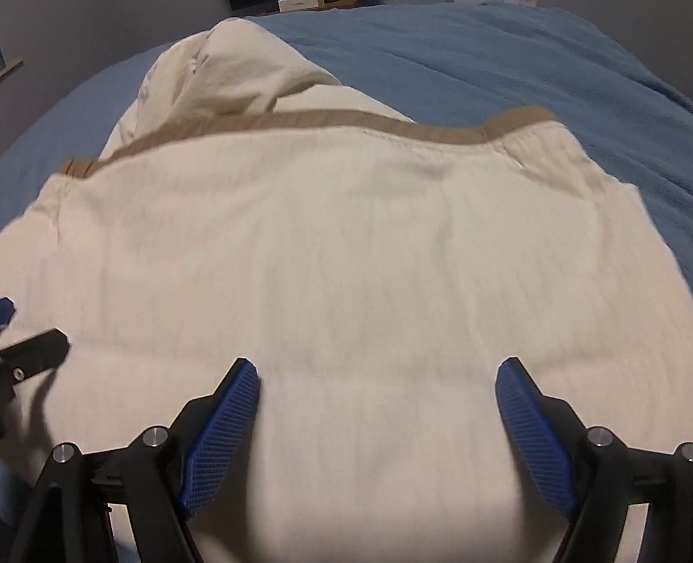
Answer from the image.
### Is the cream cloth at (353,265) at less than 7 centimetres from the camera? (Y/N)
N

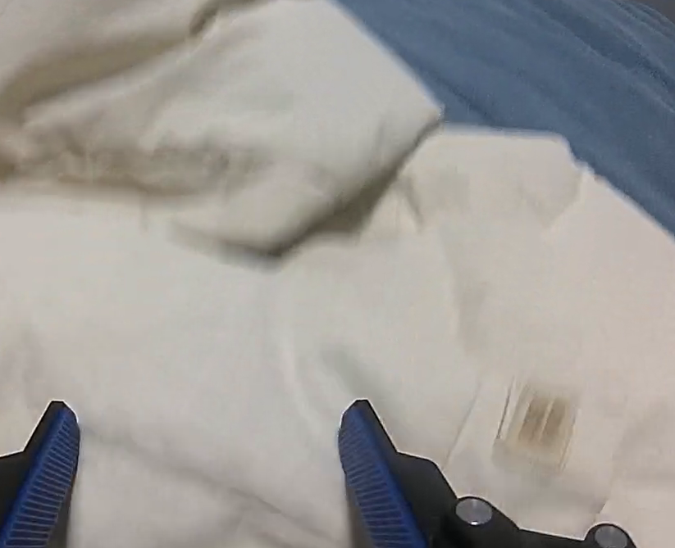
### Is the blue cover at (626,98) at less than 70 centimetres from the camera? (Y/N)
Y

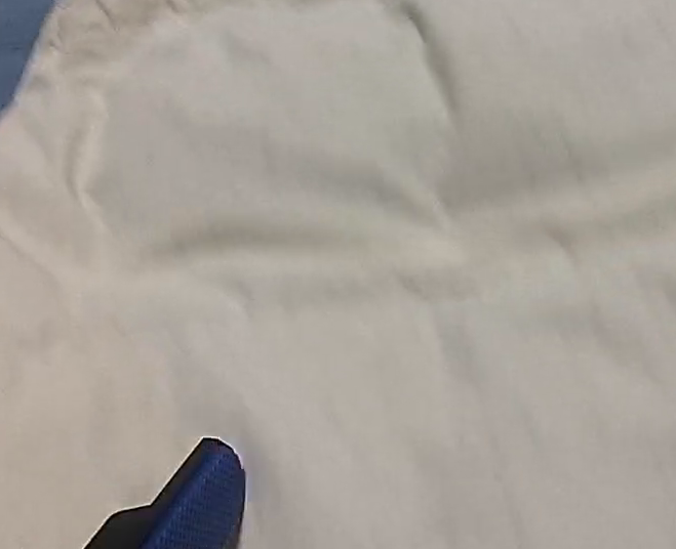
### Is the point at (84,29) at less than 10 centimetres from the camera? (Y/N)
N

